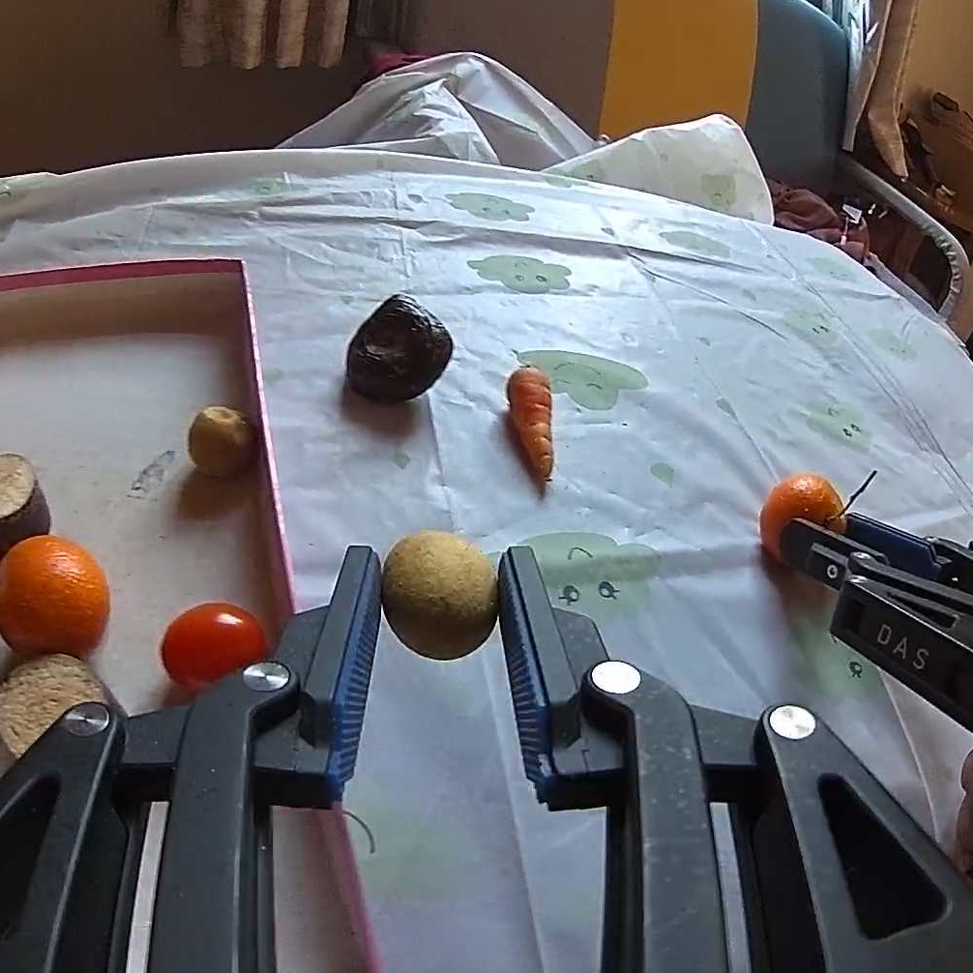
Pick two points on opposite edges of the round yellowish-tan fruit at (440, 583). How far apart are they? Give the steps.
Physical size ≈ 2.7 cm
Edges: (440, 531), (440, 661)
Size in the image = 661 − 531 = 130 px
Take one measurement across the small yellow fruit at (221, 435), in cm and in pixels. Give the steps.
Physical size ≈ 2.6 cm
Edges: (221, 406), (221, 479)
Size in the image = 479 − 406 = 73 px
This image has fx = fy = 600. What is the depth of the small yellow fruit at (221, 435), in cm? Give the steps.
Distance = focal length × physical size / size in the image = 600 × 2.6 / 73 = 21.4 cm
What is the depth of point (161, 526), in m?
0.192
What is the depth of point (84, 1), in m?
0.844
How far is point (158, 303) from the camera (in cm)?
27.2
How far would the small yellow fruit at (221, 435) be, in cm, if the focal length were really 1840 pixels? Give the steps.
Distance = focal length × physical size / size in the image = 1840 × 2.6 / 73 = 65.5 cm
